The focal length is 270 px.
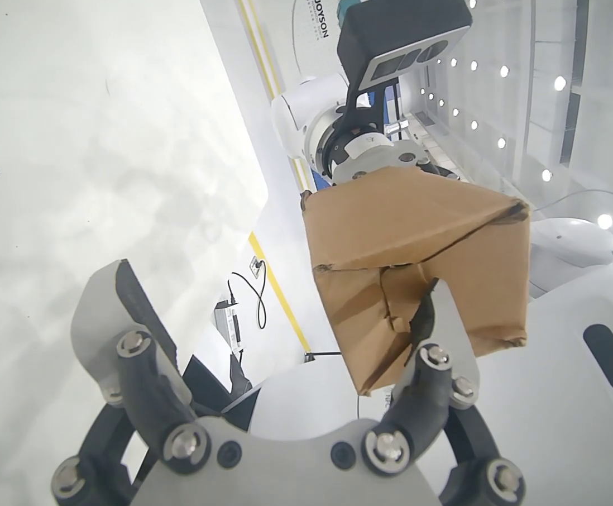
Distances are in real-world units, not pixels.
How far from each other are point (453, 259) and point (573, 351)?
25.7 cm

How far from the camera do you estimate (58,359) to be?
0.19m

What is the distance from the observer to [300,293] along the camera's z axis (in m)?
2.61

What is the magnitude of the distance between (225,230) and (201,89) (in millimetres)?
248

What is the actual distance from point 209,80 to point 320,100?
32.2 cm

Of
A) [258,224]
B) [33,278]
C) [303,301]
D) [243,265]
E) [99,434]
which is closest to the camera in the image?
[99,434]

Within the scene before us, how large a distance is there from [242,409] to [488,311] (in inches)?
27.41

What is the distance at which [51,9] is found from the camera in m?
0.21

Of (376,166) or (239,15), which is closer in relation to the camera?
(376,166)

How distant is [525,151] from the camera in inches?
190.33

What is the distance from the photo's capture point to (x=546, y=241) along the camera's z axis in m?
0.42

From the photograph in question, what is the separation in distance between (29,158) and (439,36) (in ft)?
0.98

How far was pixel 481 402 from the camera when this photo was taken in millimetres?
282

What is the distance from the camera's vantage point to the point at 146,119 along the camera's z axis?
322mm

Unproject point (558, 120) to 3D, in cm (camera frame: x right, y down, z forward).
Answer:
(382.7, -202.0, 407.3)

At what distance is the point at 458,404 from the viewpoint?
0.241 ft

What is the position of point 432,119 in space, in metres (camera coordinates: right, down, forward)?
(3.045, -3.219, 6.647)

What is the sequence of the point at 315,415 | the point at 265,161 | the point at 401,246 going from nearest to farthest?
the point at 401,246 → the point at 315,415 → the point at 265,161

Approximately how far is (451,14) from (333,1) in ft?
9.44

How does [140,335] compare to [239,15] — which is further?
[239,15]

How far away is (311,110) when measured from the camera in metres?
0.28

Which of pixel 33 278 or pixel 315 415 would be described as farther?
pixel 315 415

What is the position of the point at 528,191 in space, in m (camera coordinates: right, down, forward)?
(4.046, -1.117, 4.971)
